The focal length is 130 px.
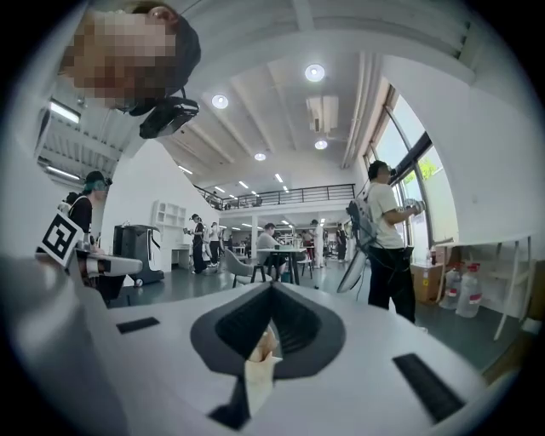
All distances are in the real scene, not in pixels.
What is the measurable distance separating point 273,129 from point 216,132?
2979mm

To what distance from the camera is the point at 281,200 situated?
22.326ft

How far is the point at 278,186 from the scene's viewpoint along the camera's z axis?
8.305 meters

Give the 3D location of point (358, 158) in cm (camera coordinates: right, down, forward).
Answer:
(384.5, -279.8, 492.8)

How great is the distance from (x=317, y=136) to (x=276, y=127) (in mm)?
2086

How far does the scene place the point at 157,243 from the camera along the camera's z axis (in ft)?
6.493

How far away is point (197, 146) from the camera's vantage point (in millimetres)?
6254

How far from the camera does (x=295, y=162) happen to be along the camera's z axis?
6.926m

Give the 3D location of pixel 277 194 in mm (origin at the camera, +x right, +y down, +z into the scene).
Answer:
(123, -1412, 7077)

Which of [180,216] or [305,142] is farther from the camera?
[305,142]

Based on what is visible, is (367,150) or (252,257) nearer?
(367,150)

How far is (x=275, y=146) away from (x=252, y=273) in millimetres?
7195

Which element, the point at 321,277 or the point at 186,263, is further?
the point at 186,263

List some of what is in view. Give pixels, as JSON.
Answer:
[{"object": "pale toothbrush", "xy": [263, 348]}]

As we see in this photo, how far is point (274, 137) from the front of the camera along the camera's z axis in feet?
19.915

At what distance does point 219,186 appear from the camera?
828.5 centimetres

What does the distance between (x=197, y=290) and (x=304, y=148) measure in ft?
25.145

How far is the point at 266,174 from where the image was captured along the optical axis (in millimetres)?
7367
